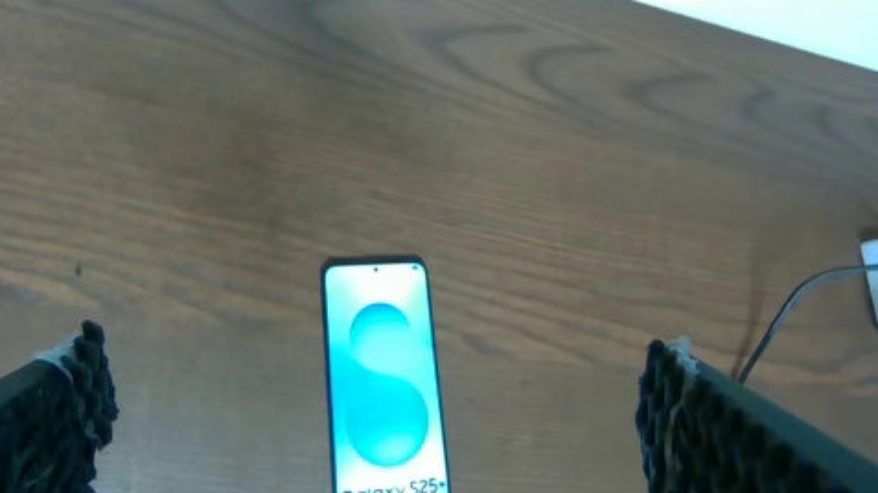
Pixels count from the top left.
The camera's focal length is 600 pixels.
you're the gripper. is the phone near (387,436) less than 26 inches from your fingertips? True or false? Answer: True
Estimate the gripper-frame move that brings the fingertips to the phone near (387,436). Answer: Right 0.1 inches, down 9.7 inches, forward 7.7 inches
